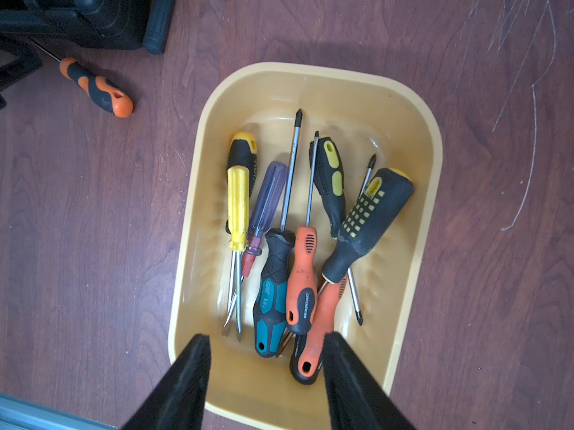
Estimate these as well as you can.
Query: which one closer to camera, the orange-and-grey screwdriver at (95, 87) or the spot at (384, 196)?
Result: The nearer one is the spot at (384, 196).
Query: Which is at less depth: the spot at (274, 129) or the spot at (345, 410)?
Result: the spot at (345, 410)
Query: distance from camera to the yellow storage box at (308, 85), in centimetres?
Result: Maybe 17.9cm.
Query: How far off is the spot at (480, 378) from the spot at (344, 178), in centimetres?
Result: 21.6cm or so.
